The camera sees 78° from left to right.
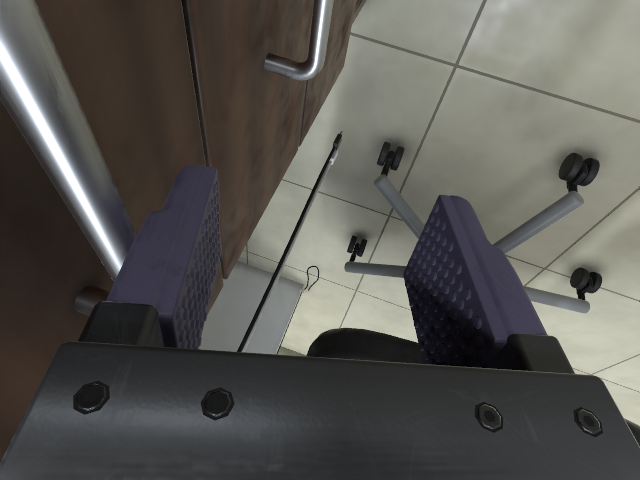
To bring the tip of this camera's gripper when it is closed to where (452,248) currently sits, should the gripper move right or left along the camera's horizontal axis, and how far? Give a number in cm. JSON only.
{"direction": "right", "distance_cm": 3.6}

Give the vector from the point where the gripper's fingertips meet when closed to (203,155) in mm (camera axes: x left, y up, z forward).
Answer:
(59, 38, 67)

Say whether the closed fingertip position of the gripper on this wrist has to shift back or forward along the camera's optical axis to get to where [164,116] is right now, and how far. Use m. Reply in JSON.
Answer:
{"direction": "forward", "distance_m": 0.022}

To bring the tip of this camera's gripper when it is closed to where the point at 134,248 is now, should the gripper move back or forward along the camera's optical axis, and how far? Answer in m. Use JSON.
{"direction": "back", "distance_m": 0.044}

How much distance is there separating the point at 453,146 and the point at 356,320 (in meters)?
0.87

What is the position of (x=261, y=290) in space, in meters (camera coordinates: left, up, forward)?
(0.201, -0.174, 1.369)

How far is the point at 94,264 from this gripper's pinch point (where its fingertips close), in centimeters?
8.3

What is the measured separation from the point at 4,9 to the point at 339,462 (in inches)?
2.89

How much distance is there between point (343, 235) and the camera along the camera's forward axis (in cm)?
111.0

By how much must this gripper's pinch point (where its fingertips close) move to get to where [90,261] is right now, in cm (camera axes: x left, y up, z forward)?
(8.1, -1.2, 0.8)

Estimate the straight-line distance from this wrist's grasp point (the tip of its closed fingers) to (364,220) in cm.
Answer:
90.9

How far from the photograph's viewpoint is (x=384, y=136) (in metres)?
0.81

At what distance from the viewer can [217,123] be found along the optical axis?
20.2 centimetres

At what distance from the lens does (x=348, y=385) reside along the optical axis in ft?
0.21

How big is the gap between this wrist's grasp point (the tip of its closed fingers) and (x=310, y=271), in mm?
1193

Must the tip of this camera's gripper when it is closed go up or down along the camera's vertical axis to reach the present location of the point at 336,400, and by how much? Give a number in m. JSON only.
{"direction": "down", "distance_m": 0.030}

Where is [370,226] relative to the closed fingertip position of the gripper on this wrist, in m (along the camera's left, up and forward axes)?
(-0.132, 0.031, 0.911)

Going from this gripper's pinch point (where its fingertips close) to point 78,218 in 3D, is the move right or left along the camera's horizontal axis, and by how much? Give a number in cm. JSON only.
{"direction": "left", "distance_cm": 5.0}

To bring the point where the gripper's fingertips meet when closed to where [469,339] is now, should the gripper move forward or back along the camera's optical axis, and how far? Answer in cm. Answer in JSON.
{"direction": "back", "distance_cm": 3.5}

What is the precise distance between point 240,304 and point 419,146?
2.665 ft
